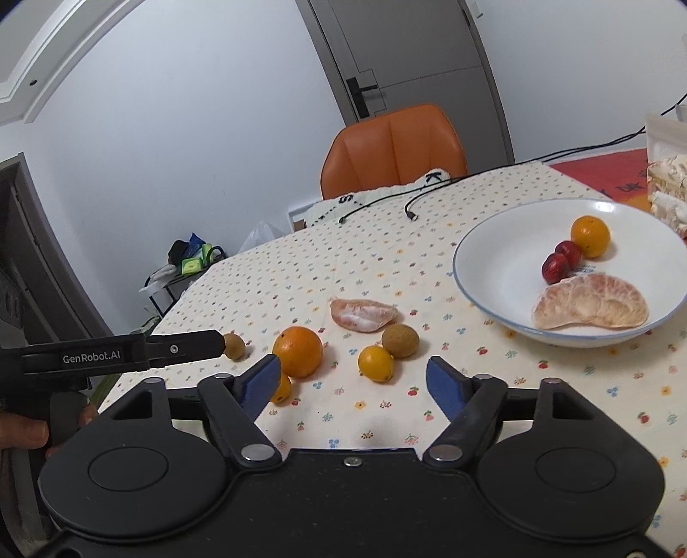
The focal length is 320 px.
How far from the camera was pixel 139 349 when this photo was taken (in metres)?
0.15

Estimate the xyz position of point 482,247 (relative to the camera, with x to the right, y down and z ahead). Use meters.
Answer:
(0.117, -0.033, 0.274)

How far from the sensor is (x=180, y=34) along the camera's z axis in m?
1.27

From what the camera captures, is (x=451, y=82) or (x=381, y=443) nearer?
(x=381, y=443)

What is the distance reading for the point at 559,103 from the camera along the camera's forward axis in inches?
36.16

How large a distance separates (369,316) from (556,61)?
1240 mm

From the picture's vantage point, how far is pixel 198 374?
1.018 ft

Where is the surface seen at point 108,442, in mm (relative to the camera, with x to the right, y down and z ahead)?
(-53, 34, 47)

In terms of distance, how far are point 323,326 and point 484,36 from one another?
5.828 feet

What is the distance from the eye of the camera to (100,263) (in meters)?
2.03

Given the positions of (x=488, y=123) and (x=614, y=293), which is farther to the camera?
(x=488, y=123)

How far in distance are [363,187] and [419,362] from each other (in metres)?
0.86

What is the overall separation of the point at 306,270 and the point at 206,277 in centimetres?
27.5

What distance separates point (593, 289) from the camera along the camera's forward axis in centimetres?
18.0

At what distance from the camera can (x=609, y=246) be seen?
227 mm

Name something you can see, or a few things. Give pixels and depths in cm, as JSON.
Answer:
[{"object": "small citrus", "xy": [590, 236], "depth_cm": 21.8}]

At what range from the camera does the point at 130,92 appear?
142.1cm

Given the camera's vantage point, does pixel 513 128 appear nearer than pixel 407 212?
No
